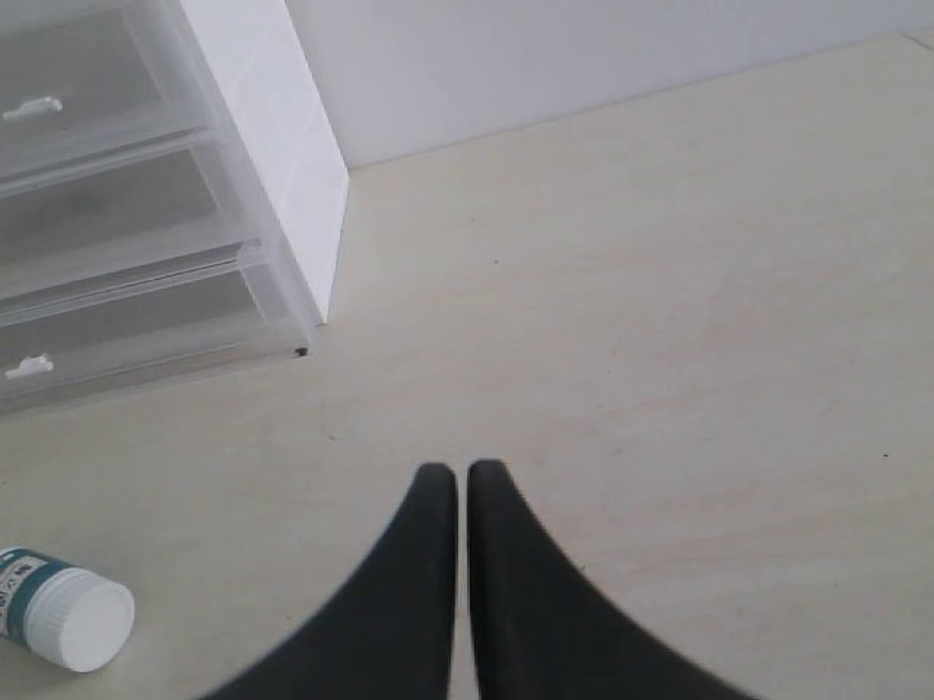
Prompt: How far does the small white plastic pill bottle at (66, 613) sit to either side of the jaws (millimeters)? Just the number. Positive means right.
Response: -161

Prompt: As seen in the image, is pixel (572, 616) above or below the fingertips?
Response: below

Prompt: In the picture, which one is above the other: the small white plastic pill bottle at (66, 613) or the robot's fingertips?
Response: the robot's fingertips

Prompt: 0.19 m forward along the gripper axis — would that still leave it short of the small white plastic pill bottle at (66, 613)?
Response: no

